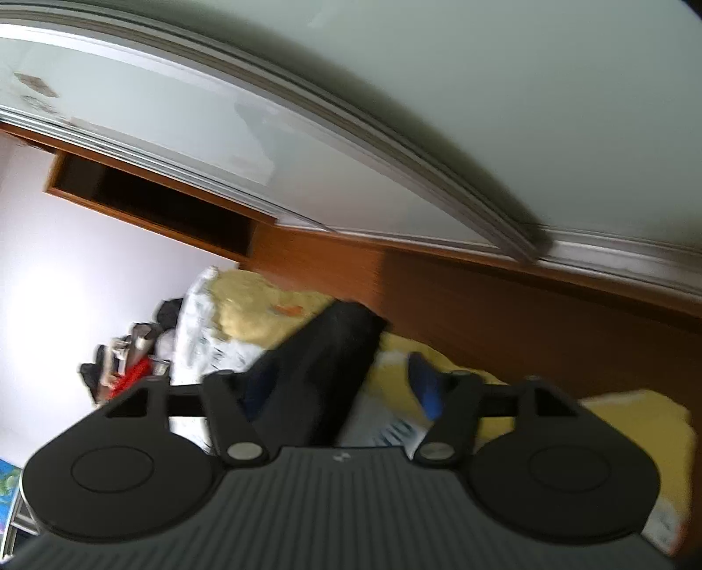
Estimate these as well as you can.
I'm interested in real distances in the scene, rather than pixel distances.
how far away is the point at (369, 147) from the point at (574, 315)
48.5 centimeters.
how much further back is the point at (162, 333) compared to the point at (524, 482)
237.3 centimeters.
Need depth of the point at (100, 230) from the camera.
229.2 centimeters.
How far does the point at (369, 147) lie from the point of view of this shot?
30.2 centimeters.
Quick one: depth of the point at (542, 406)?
7.2 centimeters.
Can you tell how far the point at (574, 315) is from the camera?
49.5 centimeters.
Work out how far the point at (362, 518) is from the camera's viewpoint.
3.9 centimeters.
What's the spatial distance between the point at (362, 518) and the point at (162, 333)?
285.5 centimeters.
